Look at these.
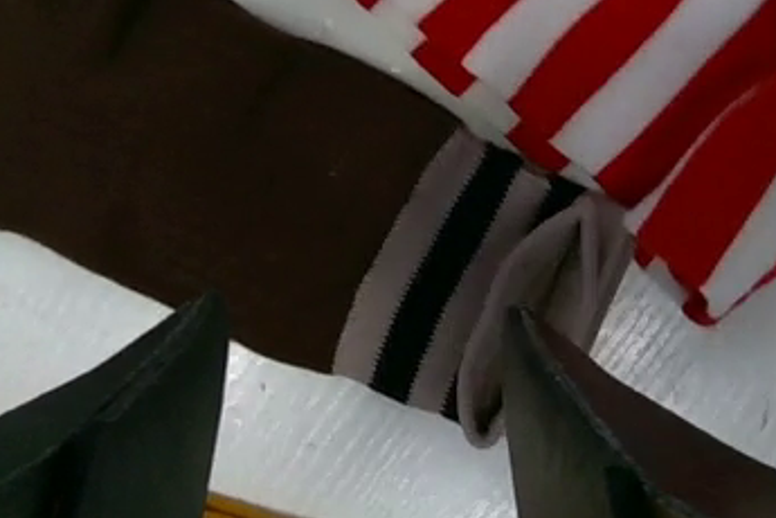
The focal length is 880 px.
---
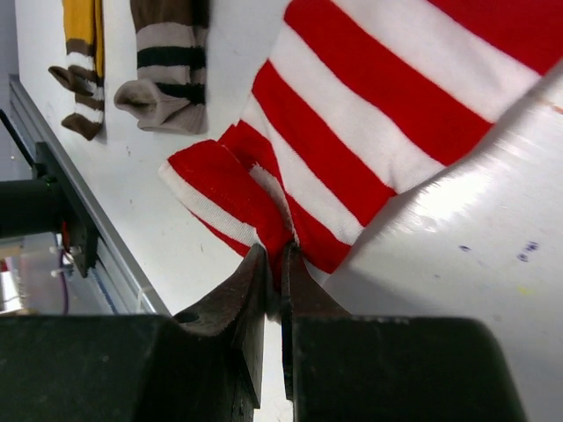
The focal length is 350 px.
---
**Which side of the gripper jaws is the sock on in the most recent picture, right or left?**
Left.

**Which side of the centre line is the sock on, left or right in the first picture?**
Left.

